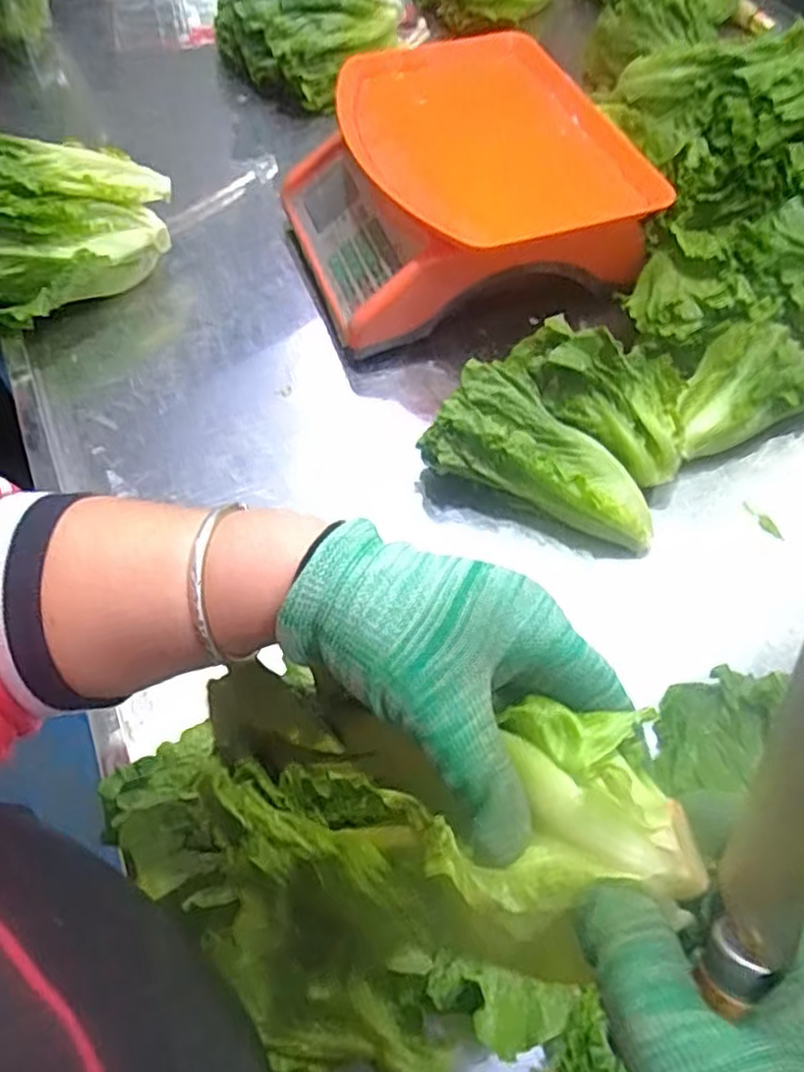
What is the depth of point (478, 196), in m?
0.64
